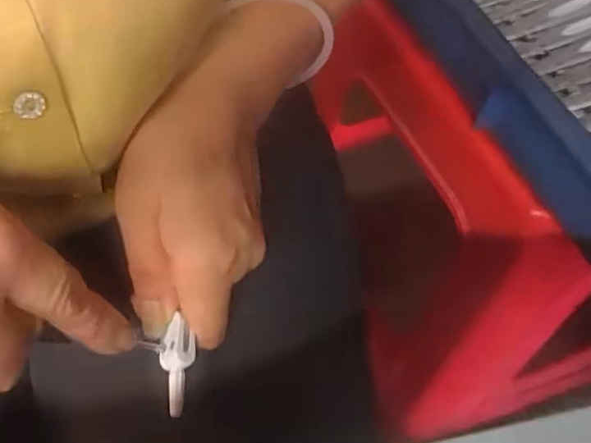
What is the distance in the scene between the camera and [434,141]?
1.609 ft

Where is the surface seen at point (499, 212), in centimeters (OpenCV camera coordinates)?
(13.1, -0.9, 45.3)

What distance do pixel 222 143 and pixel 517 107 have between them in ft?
0.625

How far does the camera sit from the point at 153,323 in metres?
0.272

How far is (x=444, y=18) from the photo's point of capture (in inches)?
16.28

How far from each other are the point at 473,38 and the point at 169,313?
0.251 m

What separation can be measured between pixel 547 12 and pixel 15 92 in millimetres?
352

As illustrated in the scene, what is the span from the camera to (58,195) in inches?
10.73

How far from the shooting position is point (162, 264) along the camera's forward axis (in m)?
0.261

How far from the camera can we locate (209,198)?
260 millimetres

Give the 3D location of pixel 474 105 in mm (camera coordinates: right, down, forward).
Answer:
(110, -76, 423)

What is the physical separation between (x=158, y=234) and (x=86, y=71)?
0.243 ft

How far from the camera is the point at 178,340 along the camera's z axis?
26.4 centimetres

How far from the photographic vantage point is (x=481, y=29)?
387 millimetres

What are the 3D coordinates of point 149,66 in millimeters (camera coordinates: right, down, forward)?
(-59, -63, 243)

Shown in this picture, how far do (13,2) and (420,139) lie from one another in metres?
0.359

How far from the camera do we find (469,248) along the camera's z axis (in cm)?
49.6

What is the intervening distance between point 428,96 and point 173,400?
1.015ft
